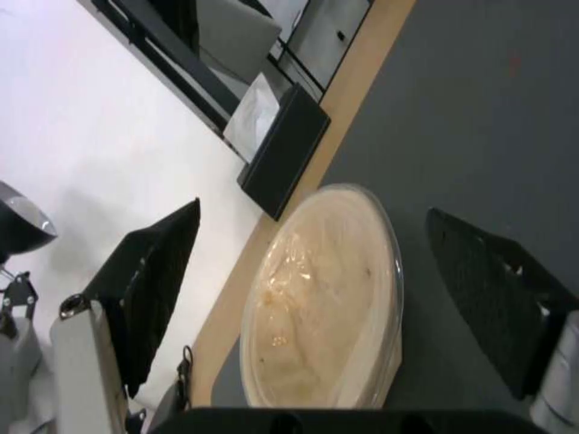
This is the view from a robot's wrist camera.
- deeper of the black tissue box at (287, 156) and the bowl at (322, 301): The black tissue box
- deeper of the surface at (456, 362) and the surface at (28, 286): The surface at (28, 286)
- deeper of the surface at (488, 154) and the surface at (333, 124): The surface at (333, 124)
- deeper of the surface at (281, 126) and the surface at (427, 35): The surface at (281, 126)
